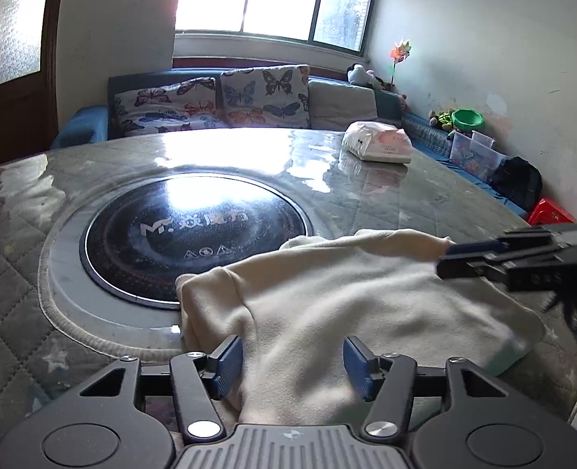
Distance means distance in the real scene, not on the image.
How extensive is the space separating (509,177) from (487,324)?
2030 mm

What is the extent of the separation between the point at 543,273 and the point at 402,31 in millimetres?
3205

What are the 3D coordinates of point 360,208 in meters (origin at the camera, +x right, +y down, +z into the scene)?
(0.090, -0.034, 0.377)

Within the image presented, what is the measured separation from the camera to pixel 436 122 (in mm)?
2203

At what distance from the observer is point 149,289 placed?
0.712ft

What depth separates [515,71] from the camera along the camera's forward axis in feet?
5.070

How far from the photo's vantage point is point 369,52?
2.842 m

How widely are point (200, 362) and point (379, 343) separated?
0.117 meters

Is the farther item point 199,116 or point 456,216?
point 199,116

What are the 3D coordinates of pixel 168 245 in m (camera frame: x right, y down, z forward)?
(-0.111, 0.008, 0.266)

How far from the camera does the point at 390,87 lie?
267.8 centimetres

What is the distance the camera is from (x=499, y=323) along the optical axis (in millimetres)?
195

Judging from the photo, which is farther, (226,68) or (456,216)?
(226,68)

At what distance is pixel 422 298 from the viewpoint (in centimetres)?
21.2

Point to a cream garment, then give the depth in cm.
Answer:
(373,300), 20.0 cm

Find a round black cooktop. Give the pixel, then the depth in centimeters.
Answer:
(197,234), 28.6 centimeters

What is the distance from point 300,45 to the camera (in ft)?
8.209

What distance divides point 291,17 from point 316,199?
9.668 feet

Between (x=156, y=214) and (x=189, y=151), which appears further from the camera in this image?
(x=189, y=151)
